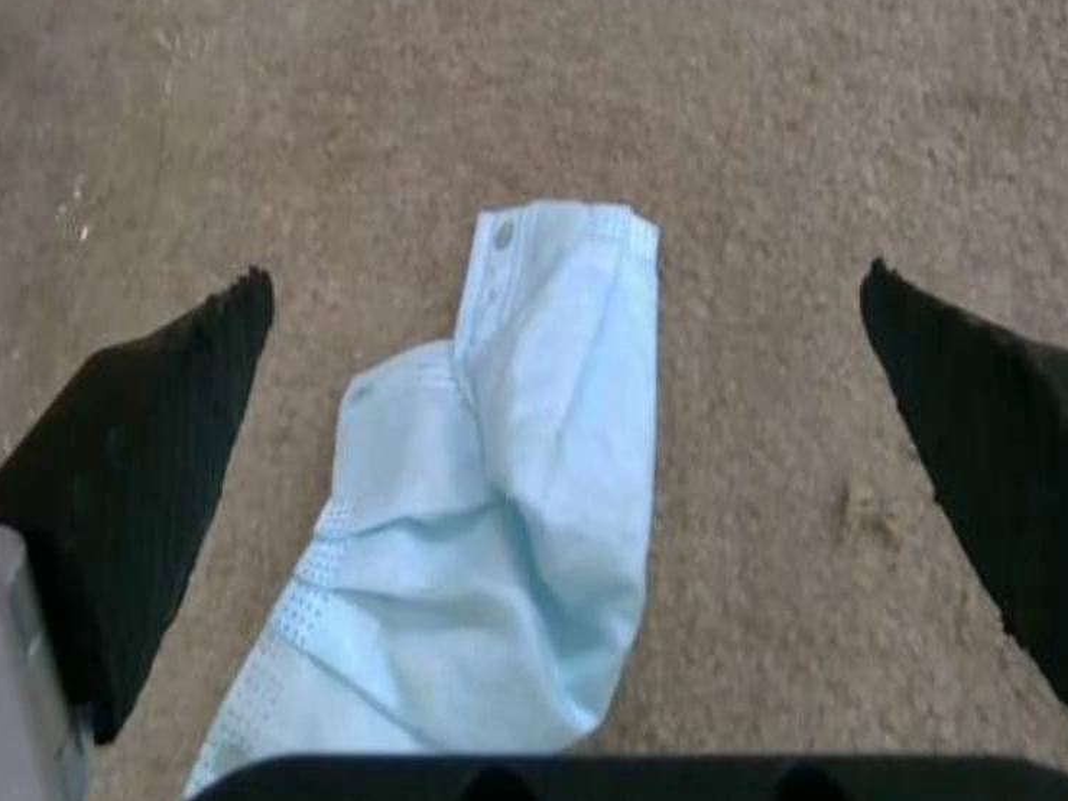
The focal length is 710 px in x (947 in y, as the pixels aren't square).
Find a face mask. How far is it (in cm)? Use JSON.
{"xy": [458, 609], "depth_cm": 14.7}
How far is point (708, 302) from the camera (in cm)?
18.8
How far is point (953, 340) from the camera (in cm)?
9.7
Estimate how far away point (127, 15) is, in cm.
24.8
